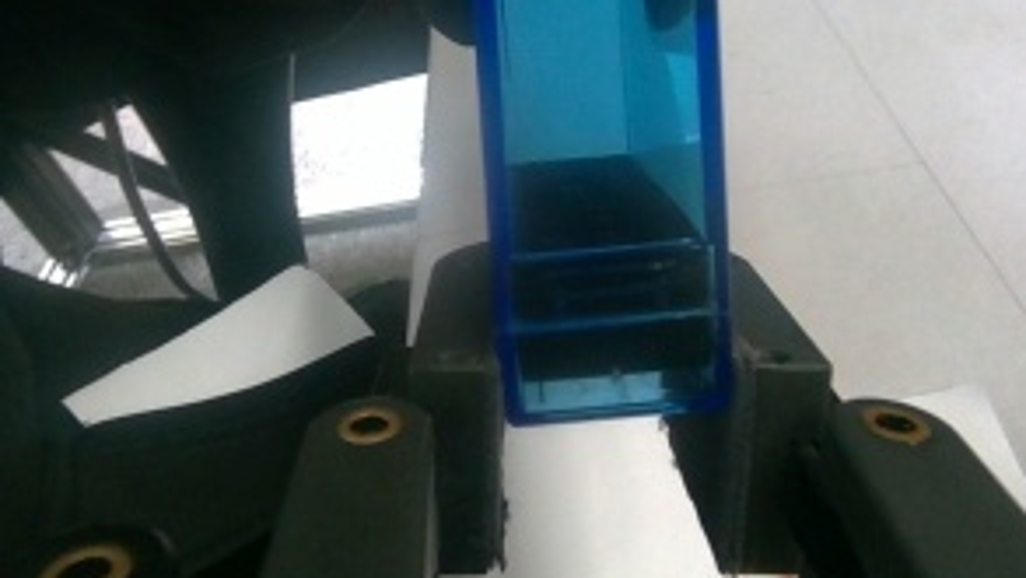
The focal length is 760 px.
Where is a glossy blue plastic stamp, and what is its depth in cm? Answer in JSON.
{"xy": [583, 96], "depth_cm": 8.2}
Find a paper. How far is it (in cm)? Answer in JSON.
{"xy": [288, 324], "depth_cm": 31.3}
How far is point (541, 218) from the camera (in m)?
0.08
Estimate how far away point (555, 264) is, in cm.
8.1
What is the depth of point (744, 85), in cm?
33.8
